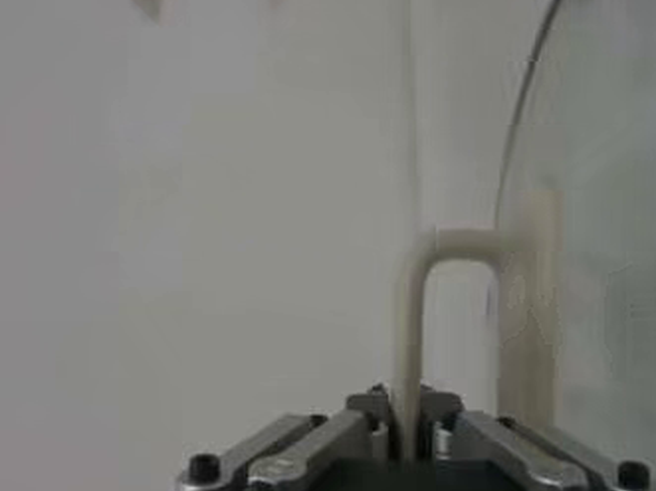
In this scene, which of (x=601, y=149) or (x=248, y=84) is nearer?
(x=601, y=149)

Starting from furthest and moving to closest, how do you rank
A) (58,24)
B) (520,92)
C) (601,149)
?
(58,24) > (520,92) > (601,149)

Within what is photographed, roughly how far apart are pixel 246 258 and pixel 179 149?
10.9 cm

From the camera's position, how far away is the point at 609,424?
26.5cm

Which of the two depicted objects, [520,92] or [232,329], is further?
[232,329]

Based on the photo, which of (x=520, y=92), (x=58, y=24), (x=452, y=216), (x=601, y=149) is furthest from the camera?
(x=58, y=24)

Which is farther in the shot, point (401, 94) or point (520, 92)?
point (401, 94)

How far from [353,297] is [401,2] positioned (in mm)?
261

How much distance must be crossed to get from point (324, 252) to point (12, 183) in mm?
268

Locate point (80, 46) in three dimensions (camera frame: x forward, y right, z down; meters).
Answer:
(0.566, -0.209, -0.169)

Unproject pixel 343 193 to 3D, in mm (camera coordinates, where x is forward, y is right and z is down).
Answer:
(571, 15, -46)

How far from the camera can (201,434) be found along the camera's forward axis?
1.867 ft

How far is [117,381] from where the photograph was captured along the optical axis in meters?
0.57

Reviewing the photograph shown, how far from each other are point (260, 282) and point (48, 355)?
188 mm

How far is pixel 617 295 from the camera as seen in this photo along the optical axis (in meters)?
0.25

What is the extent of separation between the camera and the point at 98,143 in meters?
0.57

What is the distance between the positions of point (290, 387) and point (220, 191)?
7.06 inches

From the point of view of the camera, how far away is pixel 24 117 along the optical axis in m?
0.56

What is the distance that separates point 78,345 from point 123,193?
0.13 m

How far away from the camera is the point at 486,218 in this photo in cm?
39.5

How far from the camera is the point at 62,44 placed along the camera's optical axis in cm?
56.6

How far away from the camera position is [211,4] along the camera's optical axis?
1.862 ft

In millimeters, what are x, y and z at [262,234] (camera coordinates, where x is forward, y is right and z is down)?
(569, -56, -10)
